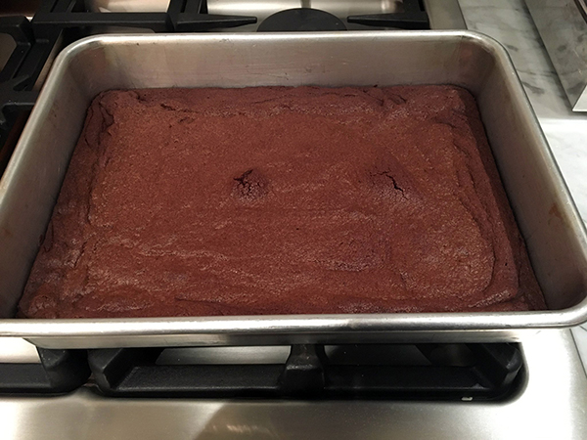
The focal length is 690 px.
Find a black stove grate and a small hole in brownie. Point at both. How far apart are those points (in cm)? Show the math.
Black stove grate: at (320, 373), depth ≈ 43.1 cm
Small hole in brownie: at (249, 185), depth ≈ 51.5 cm
Gap across the image ≈ 13.1 cm
Depth gap = 51.5 - 43.1 = 8.4 cm
Straight-line distance = √(gap across the image² + depth gap²) = √(13.1² + 8.4²) = 15.6 cm
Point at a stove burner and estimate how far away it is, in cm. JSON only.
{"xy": [300, 21], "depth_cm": 62.8}
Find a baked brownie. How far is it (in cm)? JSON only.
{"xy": [282, 207], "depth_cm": 51.1}
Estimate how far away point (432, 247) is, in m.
0.491
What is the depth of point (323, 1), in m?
0.677
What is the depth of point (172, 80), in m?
0.589
